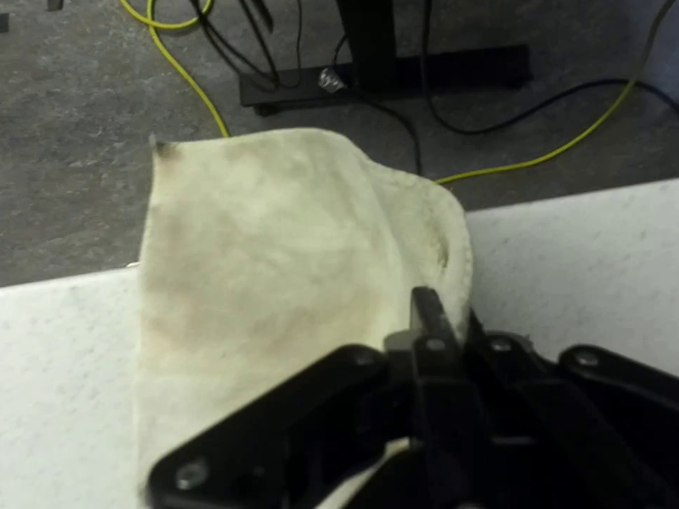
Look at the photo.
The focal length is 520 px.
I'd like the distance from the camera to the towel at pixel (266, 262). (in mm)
Depth: 258 mm.

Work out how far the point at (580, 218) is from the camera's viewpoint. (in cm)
It's about 25.7 cm away.

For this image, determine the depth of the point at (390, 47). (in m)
The point at (390, 47) sits about 0.990 m away.

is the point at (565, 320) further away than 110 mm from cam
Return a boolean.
true

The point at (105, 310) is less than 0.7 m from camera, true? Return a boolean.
true

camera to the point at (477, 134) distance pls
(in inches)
Somewhere near 44.2 in.

